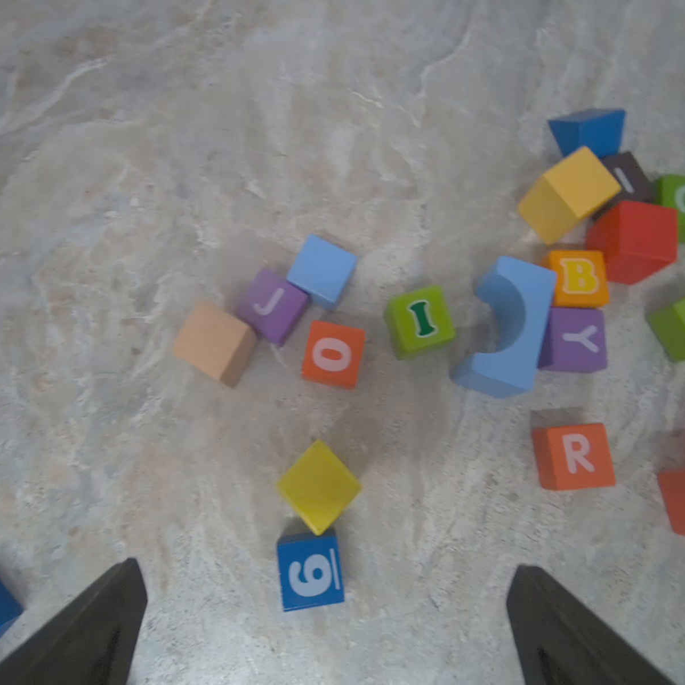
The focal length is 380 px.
Query: In this photo, is the plain tan block seen at <217, 341> on the right or the left side of the gripper?
Result: left
Query: From the plain tan block seen at <217, 341> to the plain yellow cube seen at <319, 486>: what is the 3D move in camera-relative left/right, up/down and forward/back? Answer in meters.
Result: right: 0.051m, then down: 0.064m, then back: 0.013m
